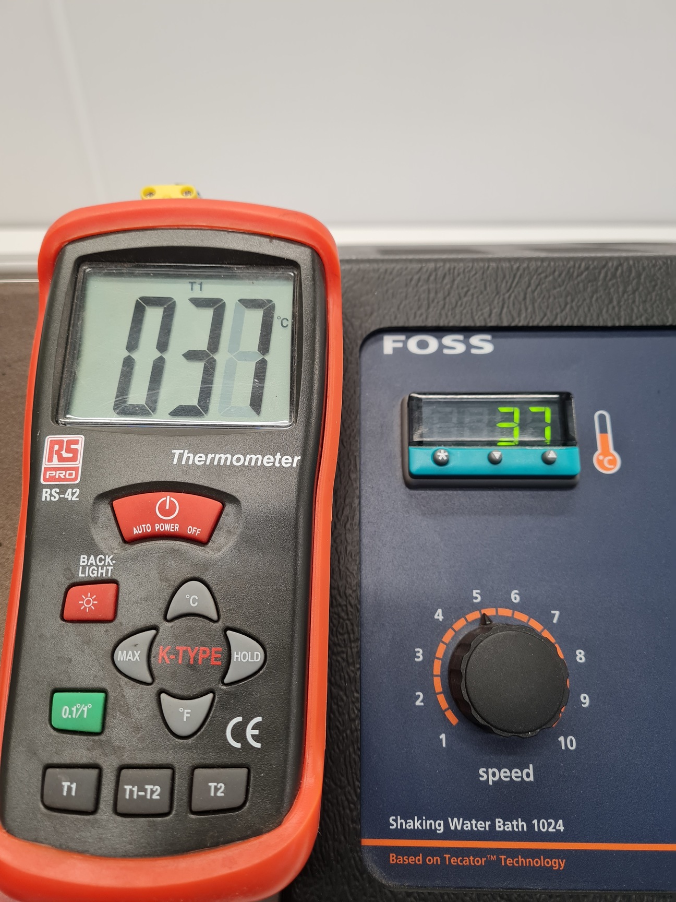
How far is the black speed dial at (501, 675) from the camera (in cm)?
17.2
